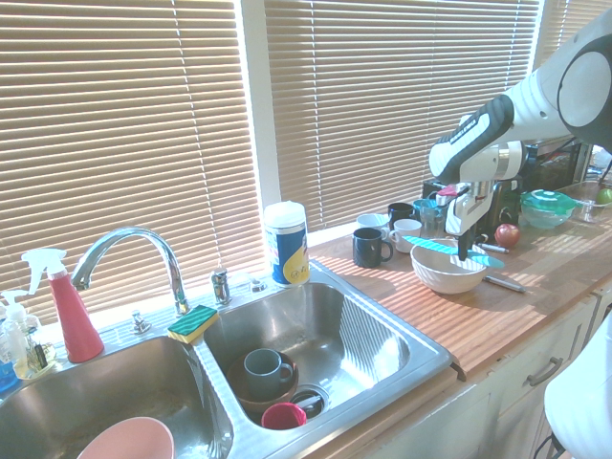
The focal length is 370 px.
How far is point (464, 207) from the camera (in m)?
0.810
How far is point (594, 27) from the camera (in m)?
0.418
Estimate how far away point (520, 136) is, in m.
0.562
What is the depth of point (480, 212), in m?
0.899
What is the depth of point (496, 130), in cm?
56.9
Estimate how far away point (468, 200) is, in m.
0.825
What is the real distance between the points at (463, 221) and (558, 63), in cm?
40.6
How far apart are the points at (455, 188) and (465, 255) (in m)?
0.177
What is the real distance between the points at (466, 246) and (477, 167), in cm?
25.5
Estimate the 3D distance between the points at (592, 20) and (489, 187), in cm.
43.6
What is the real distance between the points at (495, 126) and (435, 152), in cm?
17.0
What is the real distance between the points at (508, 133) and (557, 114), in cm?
7.2
